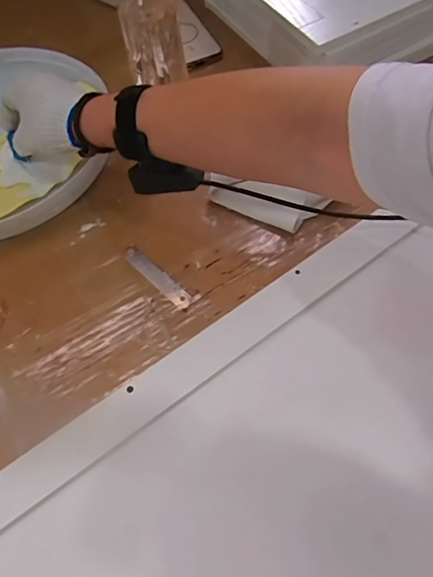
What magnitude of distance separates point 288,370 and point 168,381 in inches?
4.16

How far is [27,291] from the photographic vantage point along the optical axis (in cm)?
46.4

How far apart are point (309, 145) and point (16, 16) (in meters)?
0.67

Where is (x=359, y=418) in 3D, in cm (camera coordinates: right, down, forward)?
(12.0, 10.9, 38.2)

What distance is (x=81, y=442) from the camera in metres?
0.37

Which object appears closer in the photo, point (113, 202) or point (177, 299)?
point (177, 299)

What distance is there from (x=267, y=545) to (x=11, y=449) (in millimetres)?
223

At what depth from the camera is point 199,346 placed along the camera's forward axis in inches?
15.80

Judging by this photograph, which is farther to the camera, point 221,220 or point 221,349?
point 221,220

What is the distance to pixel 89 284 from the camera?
18.36 inches

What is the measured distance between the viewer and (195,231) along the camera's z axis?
48.7 centimetres

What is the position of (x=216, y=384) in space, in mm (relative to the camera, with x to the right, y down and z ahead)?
(0, 82, 391)

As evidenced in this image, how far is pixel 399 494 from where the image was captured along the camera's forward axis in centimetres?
35.4

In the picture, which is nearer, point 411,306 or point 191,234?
point 411,306

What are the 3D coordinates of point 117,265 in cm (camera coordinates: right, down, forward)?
(-10.5, -2.6, 47.4)

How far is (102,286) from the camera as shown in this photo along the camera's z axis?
1.521ft

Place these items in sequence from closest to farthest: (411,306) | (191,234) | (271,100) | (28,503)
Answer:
1. (271,100)
2. (28,503)
3. (411,306)
4. (191,234)

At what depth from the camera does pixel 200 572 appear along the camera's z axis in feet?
1.12

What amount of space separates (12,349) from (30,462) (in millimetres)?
116

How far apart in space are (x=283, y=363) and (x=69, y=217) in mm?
289

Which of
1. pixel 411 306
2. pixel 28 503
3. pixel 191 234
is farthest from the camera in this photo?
pixel 191 234

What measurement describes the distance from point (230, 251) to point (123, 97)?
183 millimetres

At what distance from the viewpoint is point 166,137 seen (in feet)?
1.18
